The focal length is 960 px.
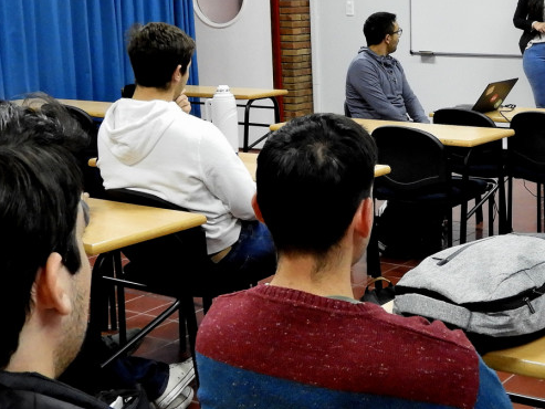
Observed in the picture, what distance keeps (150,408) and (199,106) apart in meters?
6.91

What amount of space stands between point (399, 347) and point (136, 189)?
225 cm

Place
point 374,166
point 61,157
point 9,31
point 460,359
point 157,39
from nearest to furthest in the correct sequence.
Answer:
point 61,157 < point 460,359 < point 374,166 < point 157,39 < point 9,31

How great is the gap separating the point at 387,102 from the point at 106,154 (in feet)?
8.47

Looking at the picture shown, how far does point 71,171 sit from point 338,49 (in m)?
8.57

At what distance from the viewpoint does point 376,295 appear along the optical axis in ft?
7.87

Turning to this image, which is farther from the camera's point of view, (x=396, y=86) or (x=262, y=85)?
(x=262, y=85)

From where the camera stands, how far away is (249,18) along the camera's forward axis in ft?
30.1

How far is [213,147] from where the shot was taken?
134 inches

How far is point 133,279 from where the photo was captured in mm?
3660

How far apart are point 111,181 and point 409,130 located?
5.39 feet

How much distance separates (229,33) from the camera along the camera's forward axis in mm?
9322

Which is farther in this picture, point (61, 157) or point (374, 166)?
point (374, 166)

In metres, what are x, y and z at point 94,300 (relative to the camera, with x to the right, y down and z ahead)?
(-0.69, 0.37, 3.81)

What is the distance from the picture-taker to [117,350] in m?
3.50

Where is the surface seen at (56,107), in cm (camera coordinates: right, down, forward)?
(-71, -32, 329)

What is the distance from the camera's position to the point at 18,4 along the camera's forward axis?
714 centimetres

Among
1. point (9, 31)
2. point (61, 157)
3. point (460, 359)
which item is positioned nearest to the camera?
point (61, 157)

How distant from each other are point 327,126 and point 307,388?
1.73 ft

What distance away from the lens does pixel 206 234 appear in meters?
3.46

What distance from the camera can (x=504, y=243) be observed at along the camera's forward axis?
1.96 metres

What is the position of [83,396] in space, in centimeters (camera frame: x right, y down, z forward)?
(-17, 17, 86)

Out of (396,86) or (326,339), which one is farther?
(396,86)
